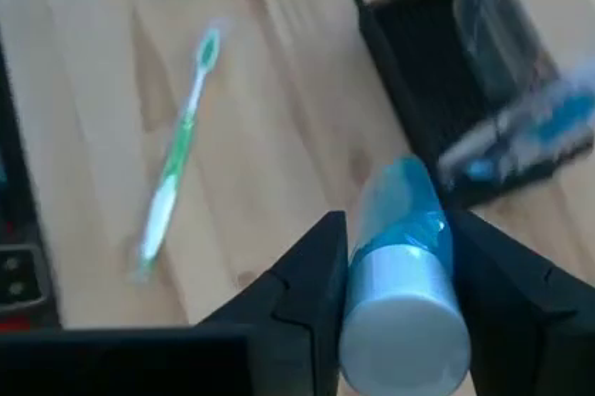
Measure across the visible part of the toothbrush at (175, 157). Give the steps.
Physical size ≈ 19.4 cm
Edge pixels: (140, 278), (214, 28)
Size in the image = √((214 - 140)² + (278 - 28)²) = 261 px
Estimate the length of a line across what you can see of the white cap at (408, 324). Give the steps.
Physical size ≈ 1.9 cm
Edge pixels: (344, 324), (465, 324)
Size in the image = 465 - 344 = 121 px
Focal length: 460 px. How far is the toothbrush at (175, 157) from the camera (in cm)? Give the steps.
Depth = focal length × physical size / size in the image = 460 × 19.4 / 261 = 34.2 cm
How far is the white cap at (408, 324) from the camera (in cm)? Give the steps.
Depth = focal length × physical size / size in the image = 460 × 1.9 / 121 = 7.2 cm
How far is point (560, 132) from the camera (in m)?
0.21
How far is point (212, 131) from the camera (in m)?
0.35
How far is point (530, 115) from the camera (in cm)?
22.0
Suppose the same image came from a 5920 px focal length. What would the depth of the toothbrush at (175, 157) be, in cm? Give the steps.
Depth = focal length × physical size / size in the image = 5920 × 19.4 / 261 = 440.0 cm
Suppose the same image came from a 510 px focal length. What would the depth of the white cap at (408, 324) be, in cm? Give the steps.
Depth = focal length × physical size / size in the image = 510 × 1.9 / 121 = 8.0 cm
